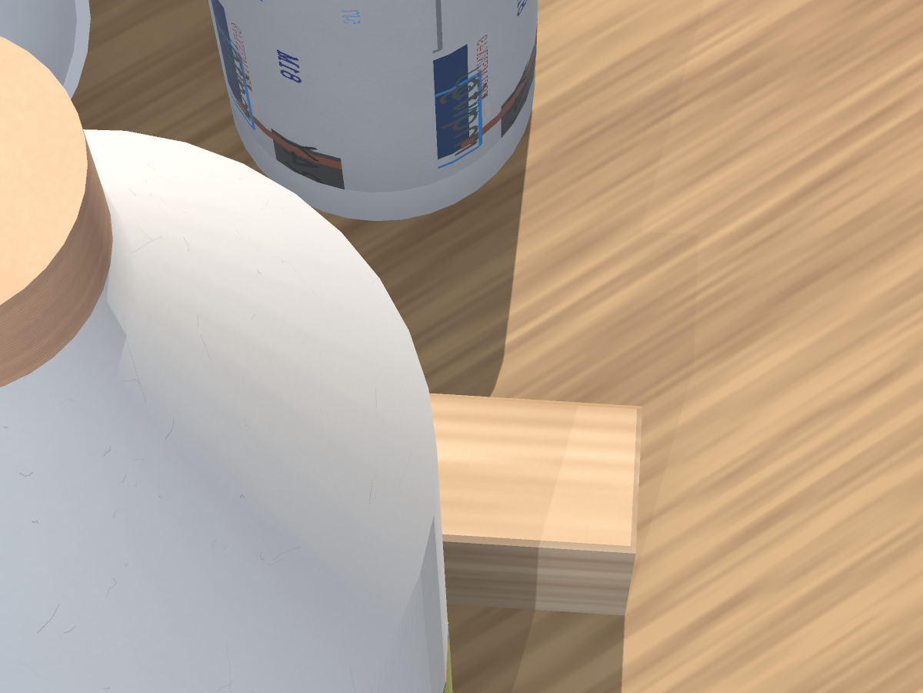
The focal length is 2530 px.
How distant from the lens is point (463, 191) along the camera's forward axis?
1.837 feet

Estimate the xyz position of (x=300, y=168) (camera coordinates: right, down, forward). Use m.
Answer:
(-0.035, -0.038, 0.546)

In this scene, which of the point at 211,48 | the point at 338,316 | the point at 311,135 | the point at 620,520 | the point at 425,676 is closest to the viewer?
the point at 338,316

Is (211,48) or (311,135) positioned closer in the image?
(311,135)

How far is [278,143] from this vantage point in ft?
1.77

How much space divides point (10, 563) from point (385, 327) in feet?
0.20

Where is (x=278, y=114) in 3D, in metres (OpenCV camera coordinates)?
(-0.038, -0.048, 0.526)

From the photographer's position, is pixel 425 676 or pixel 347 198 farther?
pixel 347 198

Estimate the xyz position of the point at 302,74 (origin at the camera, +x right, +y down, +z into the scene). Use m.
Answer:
(-0.032, -0.054, 0.502)

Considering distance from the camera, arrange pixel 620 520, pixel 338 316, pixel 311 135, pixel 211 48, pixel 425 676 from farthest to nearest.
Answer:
pixel 211 48
pixel 311 135
pixel 620 520
pixel 425 676
pixel 338 316

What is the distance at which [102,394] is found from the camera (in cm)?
24.3

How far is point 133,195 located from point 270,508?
0.04m

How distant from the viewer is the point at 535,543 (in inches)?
19.14

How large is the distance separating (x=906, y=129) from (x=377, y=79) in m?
0.14

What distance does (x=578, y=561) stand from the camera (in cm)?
49.3

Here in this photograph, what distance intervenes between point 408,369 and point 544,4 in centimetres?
29.9

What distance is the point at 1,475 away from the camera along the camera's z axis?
242mm

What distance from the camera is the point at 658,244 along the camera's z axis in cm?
55.9

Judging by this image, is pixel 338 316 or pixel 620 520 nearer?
pixel 338 316

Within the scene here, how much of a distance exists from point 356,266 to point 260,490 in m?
0.04

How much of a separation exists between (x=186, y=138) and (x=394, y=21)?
10.4 centimetres

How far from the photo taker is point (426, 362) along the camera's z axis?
21.60 inches

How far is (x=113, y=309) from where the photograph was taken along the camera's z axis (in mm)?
238
